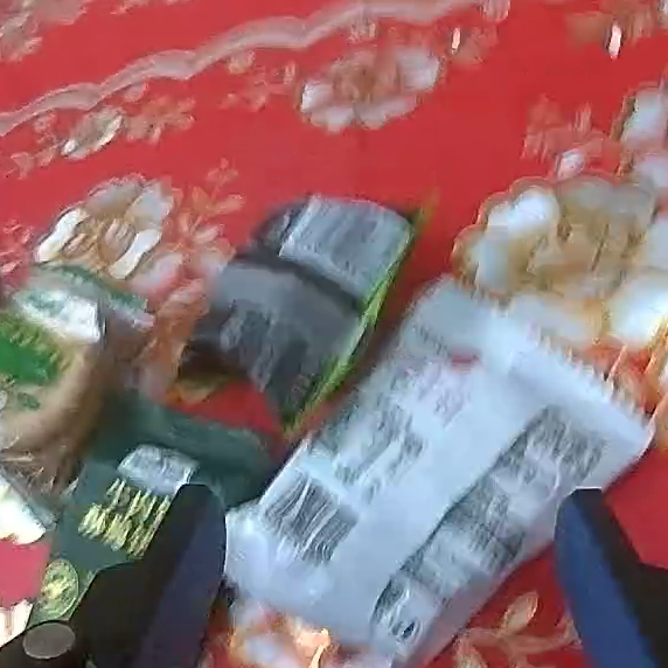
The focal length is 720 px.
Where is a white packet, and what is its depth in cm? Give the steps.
Position in the image: (443, 482)
Edge pixels: (305, 624), (556, 348)
Apparent size = √((556 − 305)² + (624 − 348)²) = 373 px
Physical size ≈ 8.0 cm
Depth = focal length × physical size ÷ apparent size = 720 × 8.0 ÷ 373 = 15.4 cm
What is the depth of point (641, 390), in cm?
15.3
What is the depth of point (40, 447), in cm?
17.0
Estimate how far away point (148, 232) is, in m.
0.224
